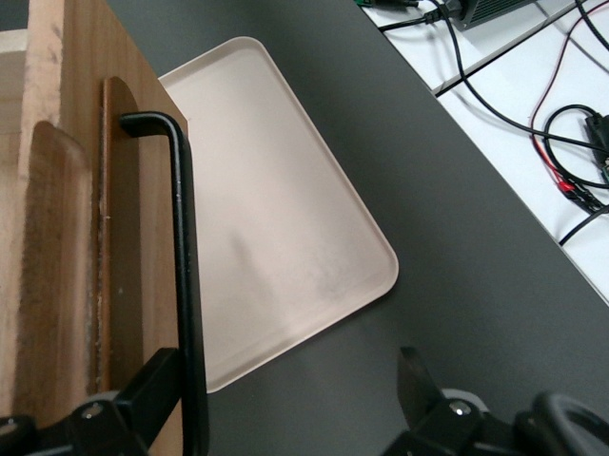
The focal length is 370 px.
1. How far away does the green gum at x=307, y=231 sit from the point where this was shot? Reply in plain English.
I can't spot any green gum.
